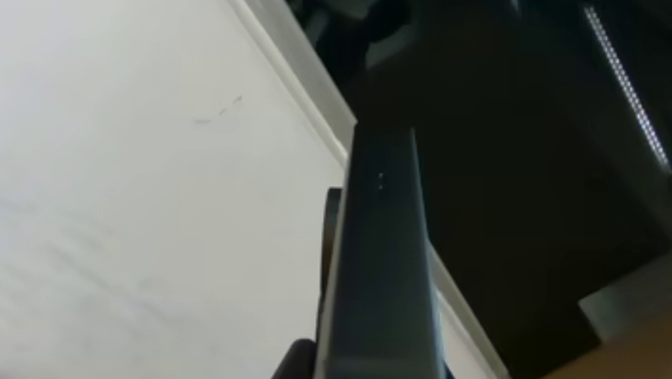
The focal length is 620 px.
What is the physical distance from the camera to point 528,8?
519mm

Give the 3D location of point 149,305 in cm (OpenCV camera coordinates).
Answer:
(-16.1, 10.0, 55.3)

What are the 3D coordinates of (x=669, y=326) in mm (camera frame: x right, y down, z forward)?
(565, 232, 1029)

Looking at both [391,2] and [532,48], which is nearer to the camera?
[391,2]

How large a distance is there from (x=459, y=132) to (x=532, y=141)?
0.341 ft

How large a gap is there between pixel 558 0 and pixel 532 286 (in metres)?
0.487

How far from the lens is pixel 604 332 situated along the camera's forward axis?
1111mm

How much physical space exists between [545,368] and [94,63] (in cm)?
99.2

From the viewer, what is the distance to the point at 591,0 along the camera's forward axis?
0.538 metres

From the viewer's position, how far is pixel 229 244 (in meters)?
0.526

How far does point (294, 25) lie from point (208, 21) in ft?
0.271

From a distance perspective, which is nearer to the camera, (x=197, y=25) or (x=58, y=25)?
(x=58, y=25)

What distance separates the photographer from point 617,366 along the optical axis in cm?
103.3

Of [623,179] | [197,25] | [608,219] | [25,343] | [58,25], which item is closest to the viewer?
[58,25]

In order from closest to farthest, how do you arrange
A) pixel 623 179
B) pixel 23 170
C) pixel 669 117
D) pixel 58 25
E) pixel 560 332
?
pixel 58 25 < pixel 23 170 < pixel 669 117 < pixel 623 179 < pixel 560 332

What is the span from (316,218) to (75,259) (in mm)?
193

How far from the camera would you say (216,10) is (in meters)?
0.364

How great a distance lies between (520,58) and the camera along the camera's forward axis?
560 millimetres

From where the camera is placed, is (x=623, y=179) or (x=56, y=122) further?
(x=623, y=179)

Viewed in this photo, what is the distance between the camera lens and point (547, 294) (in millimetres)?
924

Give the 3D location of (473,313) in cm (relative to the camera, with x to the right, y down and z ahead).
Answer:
(19.5, 17.4, 87.7)

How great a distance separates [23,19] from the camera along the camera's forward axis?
330 mm

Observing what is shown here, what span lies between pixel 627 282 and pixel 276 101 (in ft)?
2.637
